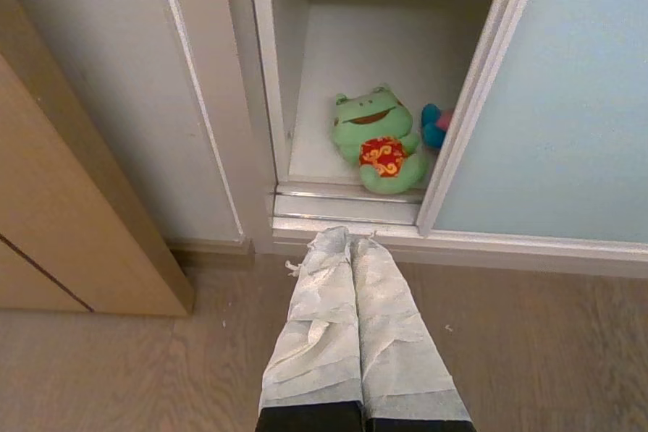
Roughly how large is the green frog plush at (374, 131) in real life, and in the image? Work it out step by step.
Real size ≈ 16.8 cm
Edge pixels: (353, 98), (409, 187)
Apparent size = √((409 − 353)² + (187 − 98)²) = 105 px
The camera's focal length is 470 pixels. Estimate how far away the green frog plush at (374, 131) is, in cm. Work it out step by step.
Distance = focal length × real size ÷ apparent size = 470 × 16.8 ÷ 105 = 75.2 cm
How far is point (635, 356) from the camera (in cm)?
72.1
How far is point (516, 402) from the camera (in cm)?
69.4
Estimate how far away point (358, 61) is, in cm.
88.3
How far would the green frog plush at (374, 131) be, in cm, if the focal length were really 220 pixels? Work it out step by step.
Distance = focal length × real size ÷ apparent size = 220 × 16.8 ÷ 105 = 35.2 cm
